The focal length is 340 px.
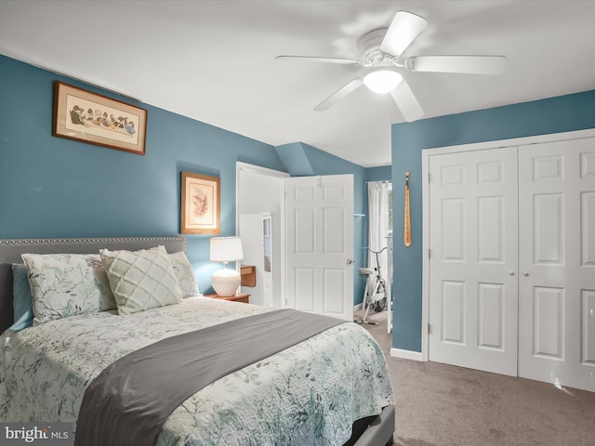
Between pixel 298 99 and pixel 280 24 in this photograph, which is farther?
pixel 298 99

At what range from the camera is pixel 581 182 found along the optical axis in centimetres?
282

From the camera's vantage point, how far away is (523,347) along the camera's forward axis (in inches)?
120

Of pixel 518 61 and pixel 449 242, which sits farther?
pixel 449 242

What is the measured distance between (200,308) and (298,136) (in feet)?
8.11

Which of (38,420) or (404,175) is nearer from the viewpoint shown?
(38,420)

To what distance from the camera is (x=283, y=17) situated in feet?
5.96

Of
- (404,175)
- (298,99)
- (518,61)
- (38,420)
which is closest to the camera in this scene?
(38,420)

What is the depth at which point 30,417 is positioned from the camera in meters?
1.69

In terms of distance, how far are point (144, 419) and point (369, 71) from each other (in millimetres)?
2093

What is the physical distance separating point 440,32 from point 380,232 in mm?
4365

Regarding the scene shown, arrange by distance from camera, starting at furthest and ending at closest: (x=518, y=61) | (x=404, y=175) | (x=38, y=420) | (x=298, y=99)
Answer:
(x=404, y=175) > (x=298, y=99) > (x=518, y=61) > (x=38, y=420)

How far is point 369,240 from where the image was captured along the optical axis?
6.13 metres

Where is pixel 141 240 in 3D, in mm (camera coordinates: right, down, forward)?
(-1310, 145, 2883)

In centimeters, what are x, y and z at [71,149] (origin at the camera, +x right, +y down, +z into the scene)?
(-169, -55, 255)

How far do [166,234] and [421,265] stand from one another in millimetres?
2521

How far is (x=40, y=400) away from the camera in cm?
161

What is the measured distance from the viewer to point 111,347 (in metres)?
1.59

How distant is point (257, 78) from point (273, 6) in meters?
0.84

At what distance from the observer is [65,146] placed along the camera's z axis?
2.52 meters

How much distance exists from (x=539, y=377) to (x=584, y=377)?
1.01 feet

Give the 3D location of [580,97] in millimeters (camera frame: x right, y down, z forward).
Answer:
(2353, -1047, 2848)

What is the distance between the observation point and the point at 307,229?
14.5ft
